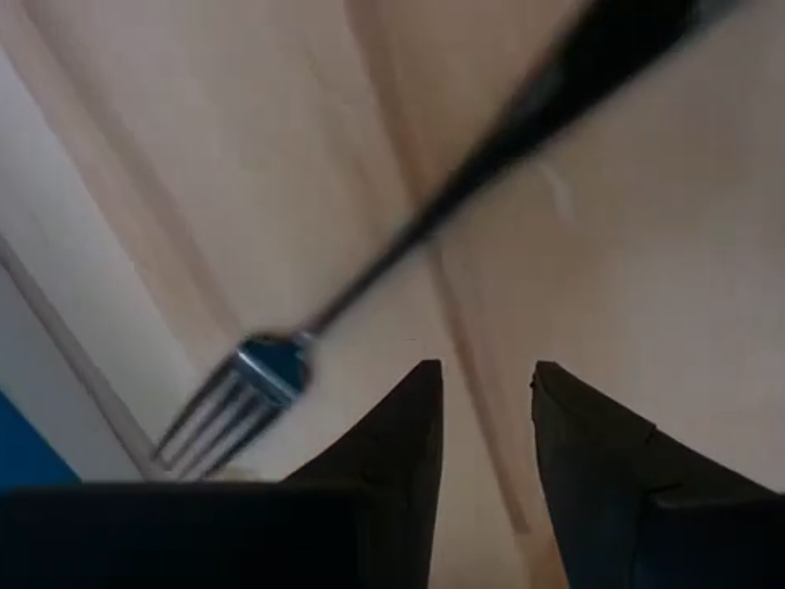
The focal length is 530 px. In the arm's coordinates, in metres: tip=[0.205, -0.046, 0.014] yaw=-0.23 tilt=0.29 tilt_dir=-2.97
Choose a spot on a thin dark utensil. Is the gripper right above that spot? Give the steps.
Thin dark utensil: at (623, 33)
Spot straight below the gripper: (523, 322)
Offset right in the image ≈ 0.016 m
Offset up in the image ≈ 0.066 m
Image right, in the arm's axes = (cos(yaw), sin(yaw)) = (cos(-0.23), sin(-0.23)) = (0.974, -0.228)
Image up, in the arm's axes = (-sin(yaw), cos(yaw)) = (0.228, 0.974)
Move = offset right × image right + offset up × image up = 0.016 × (0.974, -0.228) + 0.066 × (0.228, 0.974) = (0.031, 0.061) m
Goal = tip + move = (0.205, -0.046) + (0.031, 0.061) = (0.236, 0.015) m
Distance to move = √(0.031² + 0.061²) = 0.068 m
Lined up (within 0.02 m)? 0.068 ≥ 0.02, so no
